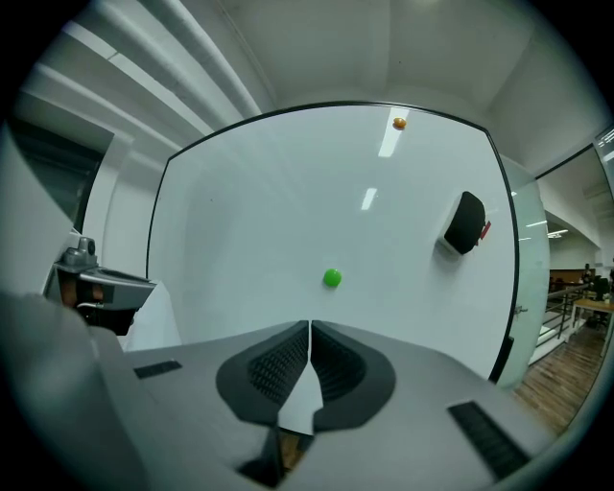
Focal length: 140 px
[request] Tell me the distance from the viewpoint to the spot at pixel (342, 143). I need it in mm.
[reply] 268
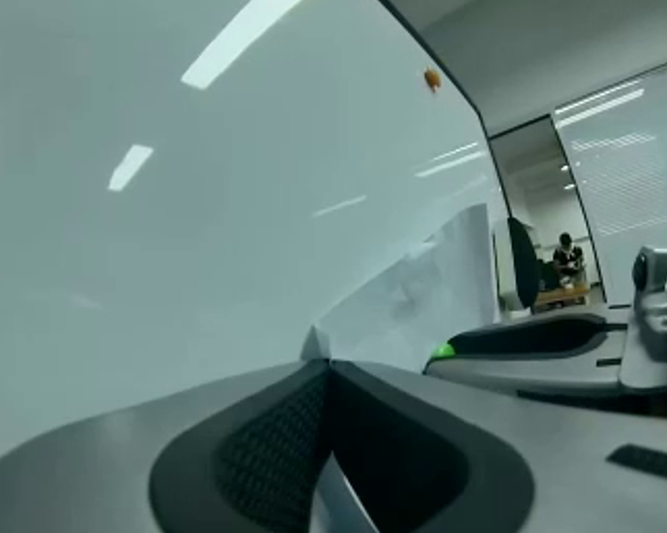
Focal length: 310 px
[request] Tell me the distance from the viewpoint to the spot at pixel (533, 324). I need it in mm.
[reply] 172
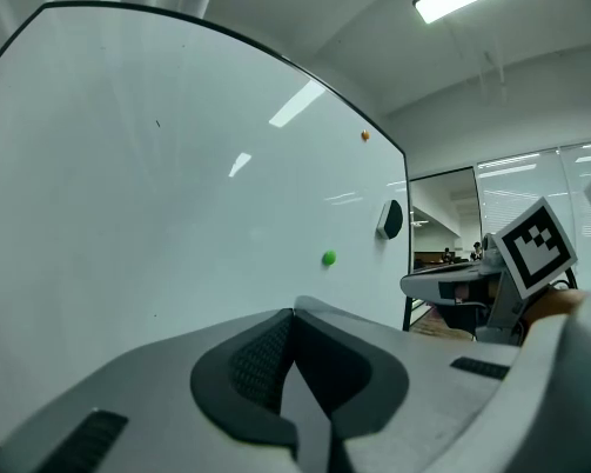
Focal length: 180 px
[request] Tell me the distance from the viewpoint to the spot at pixel (445, 134). I need it in mm.
[reply] 1820
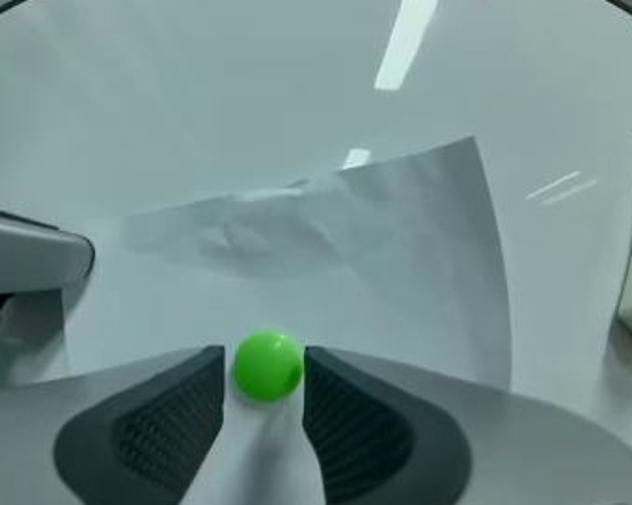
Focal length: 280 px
[request] Tell me the distance from the viewpoint to the spot at pixel (224, 36). I need it in mm.
[reply] 147
